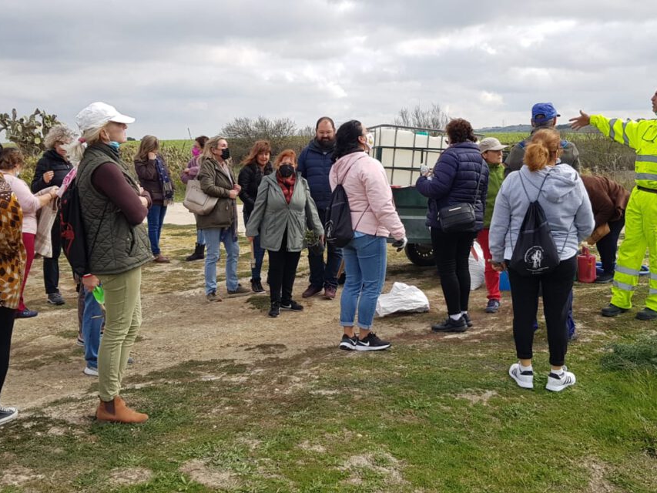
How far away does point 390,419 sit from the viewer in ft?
13.0

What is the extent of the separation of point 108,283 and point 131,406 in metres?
0.85

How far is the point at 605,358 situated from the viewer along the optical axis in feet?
16.2

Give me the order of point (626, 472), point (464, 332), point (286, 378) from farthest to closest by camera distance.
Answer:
point (464, 332) > point (286, 378) > point (626, 472)

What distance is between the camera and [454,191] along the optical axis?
5645 mm

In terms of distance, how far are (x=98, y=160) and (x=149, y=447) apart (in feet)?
5.09

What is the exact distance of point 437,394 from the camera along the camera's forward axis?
4.31 m

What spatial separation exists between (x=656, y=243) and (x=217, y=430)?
420cm

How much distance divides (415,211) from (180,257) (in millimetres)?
4211

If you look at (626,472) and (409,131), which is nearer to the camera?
(626,472)

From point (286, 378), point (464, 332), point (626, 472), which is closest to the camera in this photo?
point (626, 472)

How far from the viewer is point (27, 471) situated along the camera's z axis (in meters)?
3.31

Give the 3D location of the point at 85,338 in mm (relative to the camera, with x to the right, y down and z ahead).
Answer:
(-1789, 679, 5106)

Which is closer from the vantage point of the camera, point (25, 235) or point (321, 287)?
point (25, 235)

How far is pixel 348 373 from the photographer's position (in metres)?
4.76

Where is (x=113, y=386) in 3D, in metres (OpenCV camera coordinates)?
(-1.20, 0.78, 3.87)

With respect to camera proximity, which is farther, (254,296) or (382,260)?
(254,296)

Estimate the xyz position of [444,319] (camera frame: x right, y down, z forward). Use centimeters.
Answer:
(109, 68, 650)

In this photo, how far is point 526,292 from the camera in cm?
436

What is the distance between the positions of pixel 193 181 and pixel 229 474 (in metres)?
4.96

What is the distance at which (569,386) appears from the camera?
176 inches

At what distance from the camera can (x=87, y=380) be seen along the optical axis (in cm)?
511

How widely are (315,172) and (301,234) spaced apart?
2.71 feet
